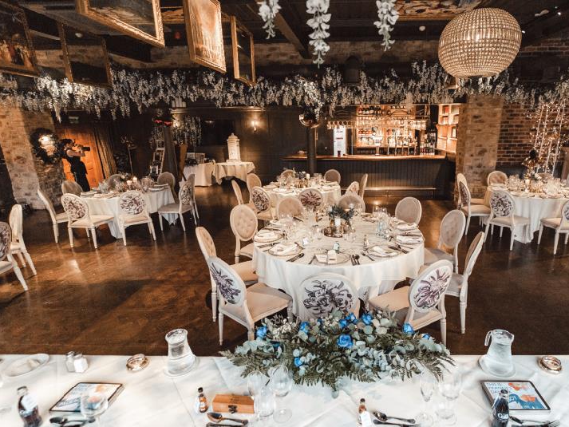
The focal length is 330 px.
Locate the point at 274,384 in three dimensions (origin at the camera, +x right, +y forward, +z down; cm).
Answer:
(-4, 156, 79)

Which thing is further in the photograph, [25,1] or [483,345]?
[25,1]

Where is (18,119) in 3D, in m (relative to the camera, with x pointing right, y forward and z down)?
(-6.69, 9.14, -2.39)

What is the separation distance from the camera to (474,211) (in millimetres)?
5964

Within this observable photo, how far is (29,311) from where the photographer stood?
4171mm

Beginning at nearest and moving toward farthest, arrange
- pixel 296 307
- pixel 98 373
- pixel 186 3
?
pixel 98 373 < pixel 186 3 < pixel 296 307

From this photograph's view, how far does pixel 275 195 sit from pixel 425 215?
3533mm

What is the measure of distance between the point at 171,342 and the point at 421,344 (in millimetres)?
1287

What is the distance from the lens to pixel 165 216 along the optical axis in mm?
7579

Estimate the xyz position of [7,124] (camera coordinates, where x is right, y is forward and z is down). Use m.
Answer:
(-6.98, 9.18, -2.27)

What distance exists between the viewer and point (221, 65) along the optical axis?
3437 mm

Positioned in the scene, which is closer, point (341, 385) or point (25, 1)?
point (341, 385)

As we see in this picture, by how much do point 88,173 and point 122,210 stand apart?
748 cm

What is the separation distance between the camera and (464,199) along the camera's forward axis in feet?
19.9

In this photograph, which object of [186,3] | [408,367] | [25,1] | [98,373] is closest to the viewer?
[408,367]

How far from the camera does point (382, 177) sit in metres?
9.54

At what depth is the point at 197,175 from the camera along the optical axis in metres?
12.4

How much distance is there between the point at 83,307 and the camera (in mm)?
4183

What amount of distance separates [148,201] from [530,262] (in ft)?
22.2

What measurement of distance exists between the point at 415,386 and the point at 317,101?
7058mm

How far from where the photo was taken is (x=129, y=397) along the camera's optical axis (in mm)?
1692

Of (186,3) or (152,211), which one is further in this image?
(152,211)

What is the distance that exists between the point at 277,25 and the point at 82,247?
5061mm
